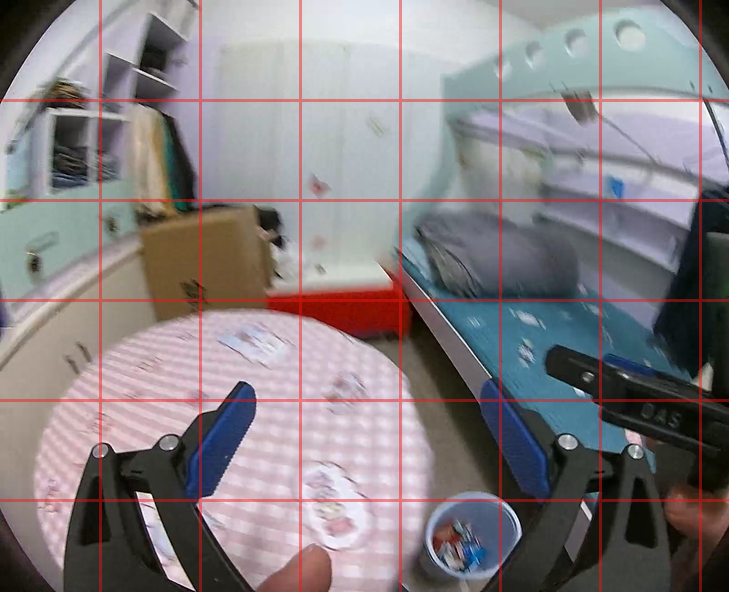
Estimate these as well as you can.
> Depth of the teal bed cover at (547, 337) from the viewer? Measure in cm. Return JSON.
{"value_cm": 96.0}
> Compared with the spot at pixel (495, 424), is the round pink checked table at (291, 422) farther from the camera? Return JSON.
{"value": true}
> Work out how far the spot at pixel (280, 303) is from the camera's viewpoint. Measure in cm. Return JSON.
{"value_cm": 141.2}
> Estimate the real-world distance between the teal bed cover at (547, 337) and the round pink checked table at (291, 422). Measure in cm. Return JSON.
{"value_cm": 105.5}
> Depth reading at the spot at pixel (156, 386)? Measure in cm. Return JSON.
{"value_cm": 30.9}
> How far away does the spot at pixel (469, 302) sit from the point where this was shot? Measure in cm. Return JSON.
{"value_cm": 121.6}
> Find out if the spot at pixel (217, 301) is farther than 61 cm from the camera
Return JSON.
{"value": true}
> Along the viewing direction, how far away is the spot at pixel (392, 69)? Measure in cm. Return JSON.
{"value_cm": 124.8}
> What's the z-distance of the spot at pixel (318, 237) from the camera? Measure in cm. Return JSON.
{"value_cm": 166.3}
